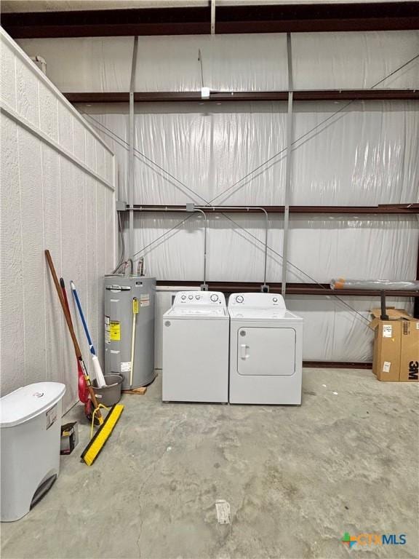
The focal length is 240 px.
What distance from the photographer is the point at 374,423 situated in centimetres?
189

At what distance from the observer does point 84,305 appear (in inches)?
84.3

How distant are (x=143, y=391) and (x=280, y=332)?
1.39 meters

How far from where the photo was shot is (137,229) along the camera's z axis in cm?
291

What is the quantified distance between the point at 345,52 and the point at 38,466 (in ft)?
14.8

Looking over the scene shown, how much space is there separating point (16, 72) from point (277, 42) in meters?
2.73

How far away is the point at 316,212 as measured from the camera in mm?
2695

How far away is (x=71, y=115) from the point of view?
6.27 ft

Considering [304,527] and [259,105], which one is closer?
[304,527]

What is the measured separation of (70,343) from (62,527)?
1145 millimetres

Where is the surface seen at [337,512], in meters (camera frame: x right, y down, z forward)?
(0.65, 1.19, 1.21)

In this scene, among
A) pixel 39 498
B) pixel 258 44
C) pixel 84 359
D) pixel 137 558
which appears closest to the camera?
pixel 137 558

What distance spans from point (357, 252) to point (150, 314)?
2503mm

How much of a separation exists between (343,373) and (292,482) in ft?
5.65

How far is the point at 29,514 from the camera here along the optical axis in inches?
46.2

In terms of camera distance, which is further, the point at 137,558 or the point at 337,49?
the point at 337,49

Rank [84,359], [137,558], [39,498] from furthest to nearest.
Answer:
[84,359]
[39,498]
[137,558]

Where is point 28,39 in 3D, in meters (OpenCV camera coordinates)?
(-2.11, -2.80, 2.78)

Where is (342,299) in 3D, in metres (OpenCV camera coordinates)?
(1.62, 0.24, 2.89)

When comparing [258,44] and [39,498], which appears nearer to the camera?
[39,498]

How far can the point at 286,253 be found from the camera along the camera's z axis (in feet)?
9.14

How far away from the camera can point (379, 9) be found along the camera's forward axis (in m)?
2.38

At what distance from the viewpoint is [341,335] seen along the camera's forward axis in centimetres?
289
